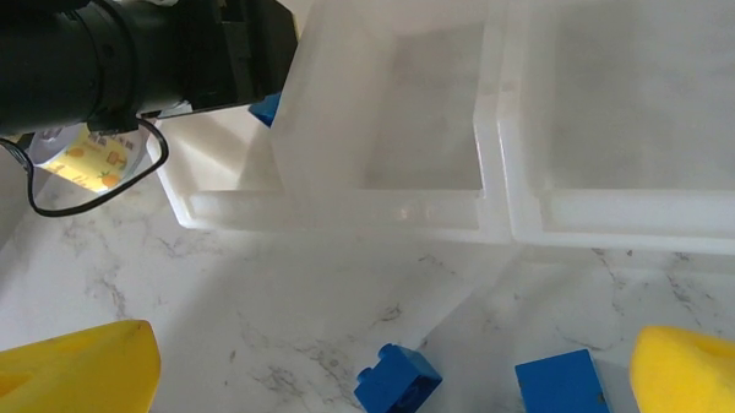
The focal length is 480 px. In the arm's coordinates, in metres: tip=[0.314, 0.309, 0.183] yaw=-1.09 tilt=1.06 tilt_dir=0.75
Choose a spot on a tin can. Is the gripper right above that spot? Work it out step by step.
Tin can: pixel (91, 159)
Where the gripper would land: (542, 411)
Error right in the image ≈ -0.360 m
Error up in the image ≈ 0.213 m
Image right, in the arm's axes = (cos(yaw), sin(yaw)) = (cos(-1.09), sin(-1.09)) = (0.462, -0.887)
Image up, in the arm's axes = (-sin(yaw), cos(yaw)) = (0.887, 0.462)
Move = error right * image right + error up * image up = -0.360 * (0.462, -0.887) + 0.213 * (0.887, 0.462) = (0.023, 0.418) m
Target = tip + move = (0.314, 0.309) + (0.023, 0.418) = (0.337, 0.727) m
Distance to move = sqrt(0.023^2 + 0.418^2) = 0.419 m
Lined up (within 0.02 m)? 0.419 >= 0.02, so no
